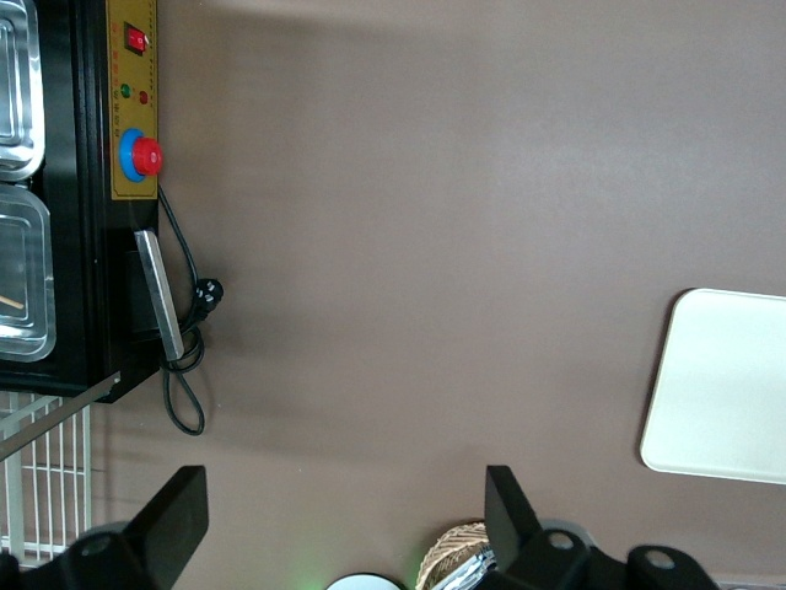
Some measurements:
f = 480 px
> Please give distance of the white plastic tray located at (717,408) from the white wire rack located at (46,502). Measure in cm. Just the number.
95.4
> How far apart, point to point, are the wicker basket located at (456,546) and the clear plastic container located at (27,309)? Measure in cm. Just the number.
58.0
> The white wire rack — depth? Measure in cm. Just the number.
69.1
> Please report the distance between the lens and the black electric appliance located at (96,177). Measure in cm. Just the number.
46.0
